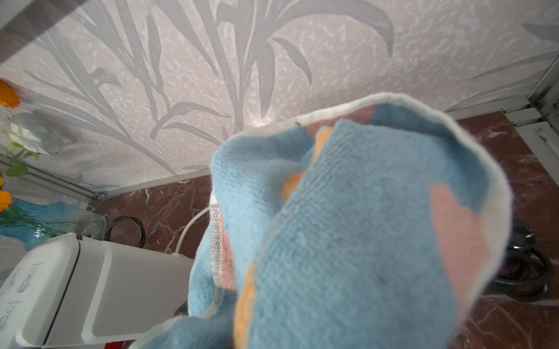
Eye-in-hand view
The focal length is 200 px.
Query: Depth to the spot at (190,137), please.
Result: Somewhere near 47.2 cm.
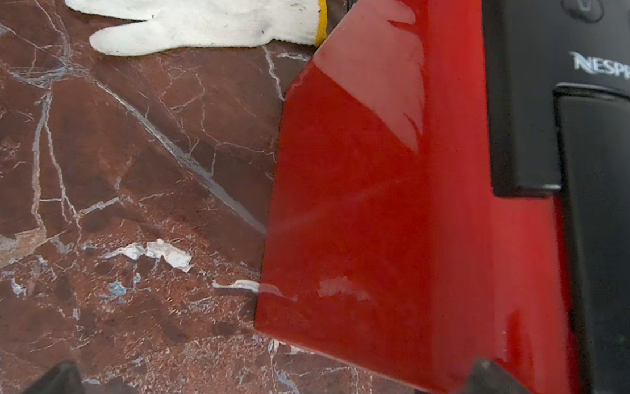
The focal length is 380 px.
Query: Depth to the spot at (113,355), please.
Result: Somewhere near 22.8 cm.
